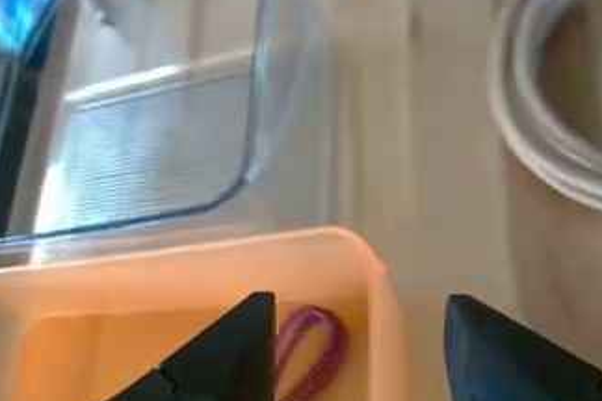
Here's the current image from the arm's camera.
To point right at the orange tray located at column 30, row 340, I need to shift 18.1 cm left and 13.1 cm down.
